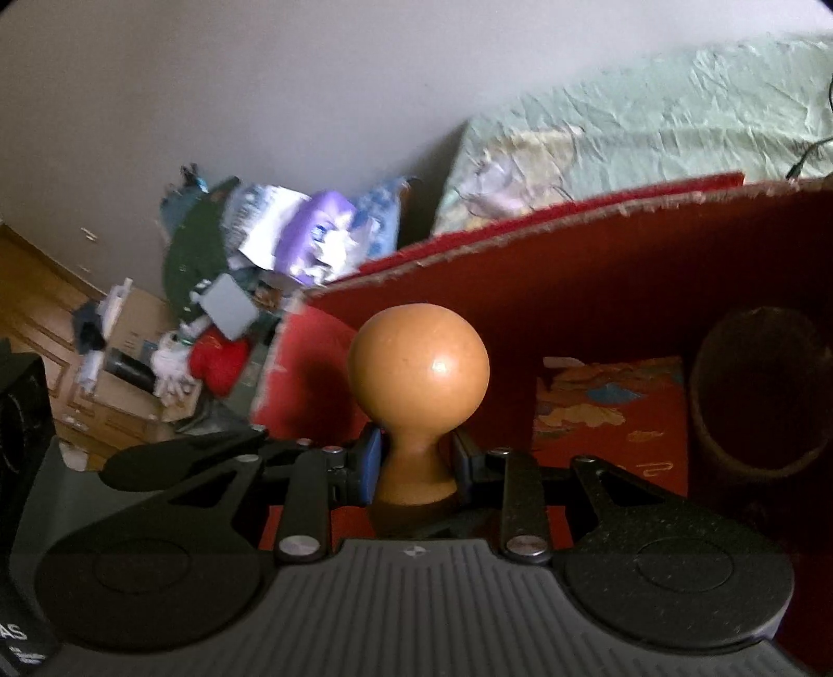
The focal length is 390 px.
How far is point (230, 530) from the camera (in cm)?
5.6
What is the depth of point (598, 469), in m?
0.079
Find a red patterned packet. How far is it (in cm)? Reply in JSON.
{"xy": [609, 417], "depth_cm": 16.9}
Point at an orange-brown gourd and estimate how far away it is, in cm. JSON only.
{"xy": [419, 386], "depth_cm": 11.8}
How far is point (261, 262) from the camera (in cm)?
53.2
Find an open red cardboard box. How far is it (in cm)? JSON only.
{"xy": [599, 250], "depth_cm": 14.0}
